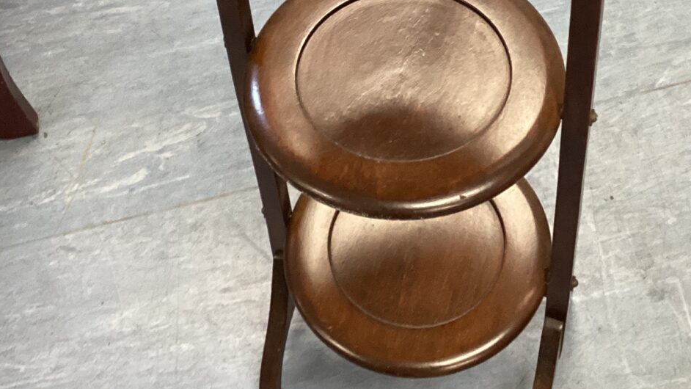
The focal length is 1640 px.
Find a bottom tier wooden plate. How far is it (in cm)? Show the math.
Position in the image: (419, 281)
Opposite edges: (293, 291), (546, 271)
Apparent size = √((546 - 293)² + (291 - 271)²) = 254 px
True size ≈ 24.0 cm
Distance = focal length × true size / apparent size = 1640 × 24.0 / 254 = 155.0 cm
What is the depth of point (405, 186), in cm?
129.5
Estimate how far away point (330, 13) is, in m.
1.404
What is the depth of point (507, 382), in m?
1.619
